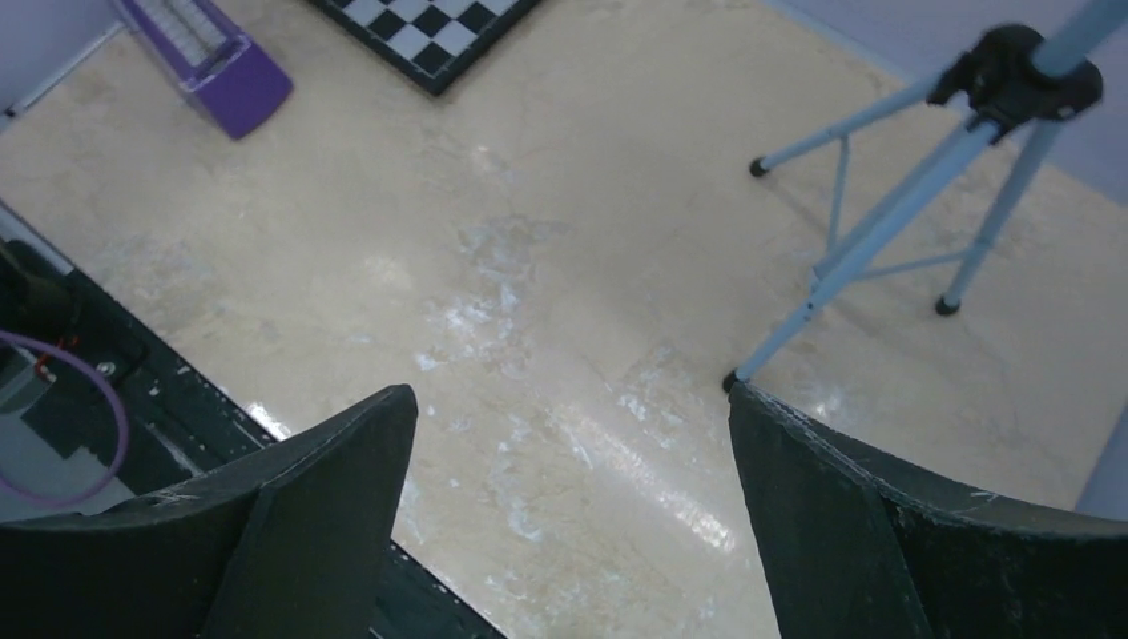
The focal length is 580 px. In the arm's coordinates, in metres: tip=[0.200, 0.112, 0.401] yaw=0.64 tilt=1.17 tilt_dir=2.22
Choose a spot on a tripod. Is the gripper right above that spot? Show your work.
Tripod: at (1027, 79)
Going straight down, the gripper lands at: (579, 510)
Offset right in the picture: about 0.216 m
Offset up in the picture: about 0.177 m
Picture right, in the arm's axes = (cos(yaw), sin(yaw)) = (cos(0.64), sin(0.64)) = (0.802, 0.597)
Picture up, in the arm's axes = (-sin(yaw), cos(yaw)) = (-0.597, 0.802)
Move = offset right * picture right + offset up * picture up = 0.216 * (0.802, 0.597) + 0.177 * (-0.597, 0.802) = (0.068, 0.271) m
Target = tip + move = (0.200, 0.112) + (0.068, 0.271) = (0.268, 0.383) m
Distance to move = sqrt(0.068^2 + 0.271^2) = 0.279 m
Lined up (within 0.02 m)? 0.279 >= 0.02, so no
